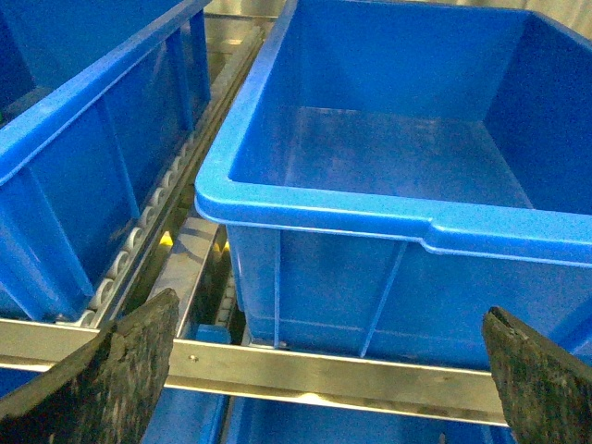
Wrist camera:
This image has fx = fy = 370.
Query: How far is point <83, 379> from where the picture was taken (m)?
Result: 0.069
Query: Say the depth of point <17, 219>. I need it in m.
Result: 0.218
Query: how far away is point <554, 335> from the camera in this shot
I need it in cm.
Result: 23.5
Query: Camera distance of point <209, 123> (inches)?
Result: 21.5
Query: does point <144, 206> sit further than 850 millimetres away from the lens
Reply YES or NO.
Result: NO
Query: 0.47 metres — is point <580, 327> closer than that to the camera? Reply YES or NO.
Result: YES
